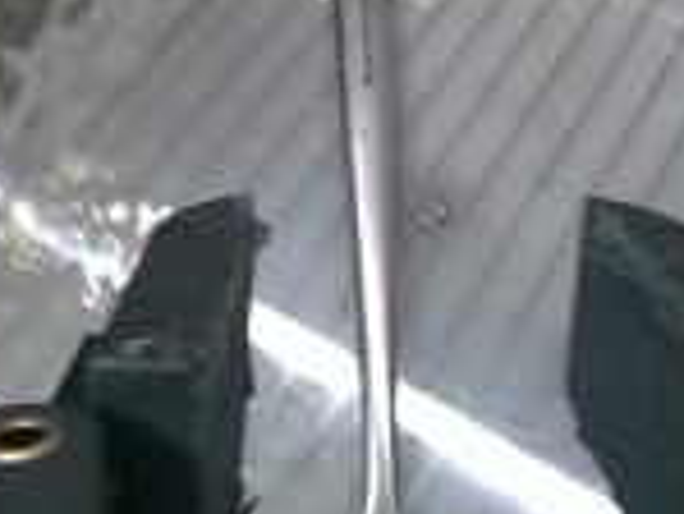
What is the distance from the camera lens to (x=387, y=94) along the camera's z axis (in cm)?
21.4

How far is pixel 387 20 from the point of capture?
223 mm

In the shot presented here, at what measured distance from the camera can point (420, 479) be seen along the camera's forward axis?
18.1 centimetres

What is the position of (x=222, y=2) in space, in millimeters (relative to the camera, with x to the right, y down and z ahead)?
(-28, -59, 227)

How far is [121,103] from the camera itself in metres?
0.213

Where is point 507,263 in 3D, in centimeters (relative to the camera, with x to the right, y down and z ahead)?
(3.3, 0.1, 20.0)

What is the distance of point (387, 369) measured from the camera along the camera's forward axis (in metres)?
0.189

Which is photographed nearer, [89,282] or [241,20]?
[89,282]

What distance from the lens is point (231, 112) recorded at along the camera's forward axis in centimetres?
21.3

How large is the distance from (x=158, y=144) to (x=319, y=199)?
0.119ft

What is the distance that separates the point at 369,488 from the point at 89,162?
8.8cm

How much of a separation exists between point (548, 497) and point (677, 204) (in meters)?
0.068

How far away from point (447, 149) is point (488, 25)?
35 millimetres

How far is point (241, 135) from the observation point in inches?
8.28

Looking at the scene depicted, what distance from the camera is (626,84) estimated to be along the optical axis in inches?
8.64

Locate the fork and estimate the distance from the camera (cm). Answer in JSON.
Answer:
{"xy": [374, 410], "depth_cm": 18.6}

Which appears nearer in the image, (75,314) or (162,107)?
(75,314)
